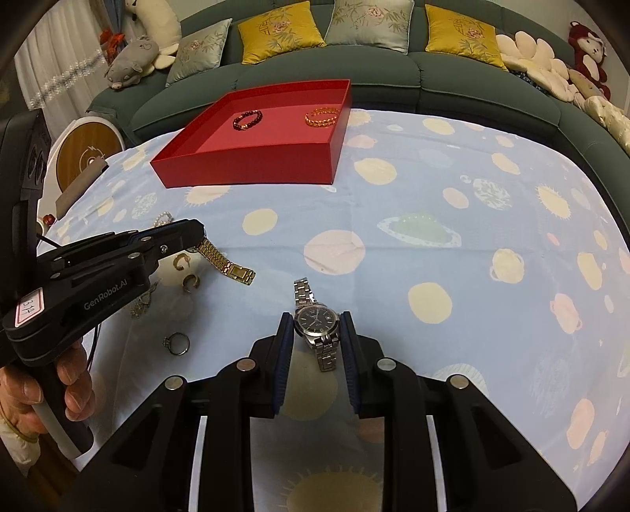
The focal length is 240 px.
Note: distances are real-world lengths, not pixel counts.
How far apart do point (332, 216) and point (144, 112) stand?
1.317 metres

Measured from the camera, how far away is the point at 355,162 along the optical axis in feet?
0.847

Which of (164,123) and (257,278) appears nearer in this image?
(257,278)

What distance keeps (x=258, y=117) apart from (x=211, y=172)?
0.181 m

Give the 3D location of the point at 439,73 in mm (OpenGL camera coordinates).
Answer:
(445, 653, -597)

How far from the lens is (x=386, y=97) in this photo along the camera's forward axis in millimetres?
712

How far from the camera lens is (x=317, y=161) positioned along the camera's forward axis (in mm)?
218

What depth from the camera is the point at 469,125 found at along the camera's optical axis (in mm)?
301

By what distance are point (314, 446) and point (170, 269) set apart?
0.197 m

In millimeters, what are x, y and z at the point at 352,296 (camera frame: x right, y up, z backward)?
(26, -29, -169)

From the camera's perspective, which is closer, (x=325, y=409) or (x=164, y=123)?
(x=325, y=409)

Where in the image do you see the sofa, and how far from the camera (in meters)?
[473,75], 0.567 meters

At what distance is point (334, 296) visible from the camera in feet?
0.560

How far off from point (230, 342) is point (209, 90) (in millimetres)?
1056

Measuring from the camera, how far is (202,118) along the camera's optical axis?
330mm

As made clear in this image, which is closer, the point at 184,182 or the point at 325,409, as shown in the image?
the point at 325,409

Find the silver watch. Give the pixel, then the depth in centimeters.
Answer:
(317,320), 11.6 centimeters

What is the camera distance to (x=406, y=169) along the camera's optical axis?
0.243m

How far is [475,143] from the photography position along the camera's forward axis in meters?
0.267
